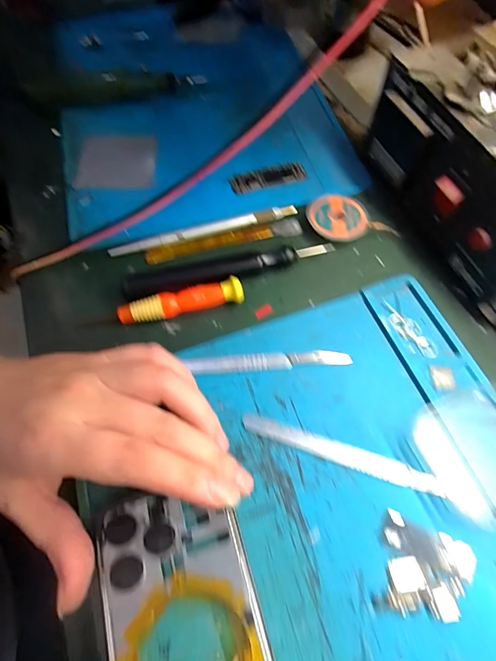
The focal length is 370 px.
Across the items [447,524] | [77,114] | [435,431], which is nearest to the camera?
[447,524]

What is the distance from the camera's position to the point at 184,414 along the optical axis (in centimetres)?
19.2

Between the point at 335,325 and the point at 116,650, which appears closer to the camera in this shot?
the point at 116,650

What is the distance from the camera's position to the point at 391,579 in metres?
0.185

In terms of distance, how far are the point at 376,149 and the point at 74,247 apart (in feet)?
0.780

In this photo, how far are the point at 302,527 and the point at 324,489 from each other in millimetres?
23

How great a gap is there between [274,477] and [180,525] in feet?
0.183

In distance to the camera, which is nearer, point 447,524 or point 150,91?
point 447,524

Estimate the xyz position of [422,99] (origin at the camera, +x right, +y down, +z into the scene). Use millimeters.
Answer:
(109, -144, 231)

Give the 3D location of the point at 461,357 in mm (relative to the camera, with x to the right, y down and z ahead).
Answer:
(134, 17, 234)

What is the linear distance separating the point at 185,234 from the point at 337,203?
0.120m

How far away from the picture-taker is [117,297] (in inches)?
10.41

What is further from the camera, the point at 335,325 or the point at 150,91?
the point at 150,91

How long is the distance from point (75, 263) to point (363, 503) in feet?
0.834

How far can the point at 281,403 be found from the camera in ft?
0.749

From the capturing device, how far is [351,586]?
0.607 feet

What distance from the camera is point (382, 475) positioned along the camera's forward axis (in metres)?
0.206

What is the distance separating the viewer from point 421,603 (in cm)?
17.9

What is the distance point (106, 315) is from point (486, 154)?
9.81 inches

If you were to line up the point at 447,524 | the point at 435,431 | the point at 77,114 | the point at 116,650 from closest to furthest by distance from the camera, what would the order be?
1. the point at 116,650
2. the point at 447,524
3. the point at 435,431
4. the point at 77,114

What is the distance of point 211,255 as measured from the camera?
27.1cm

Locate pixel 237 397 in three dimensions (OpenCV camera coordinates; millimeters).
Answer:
(-6, 41, 231)

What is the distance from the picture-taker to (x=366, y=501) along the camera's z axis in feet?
0.663
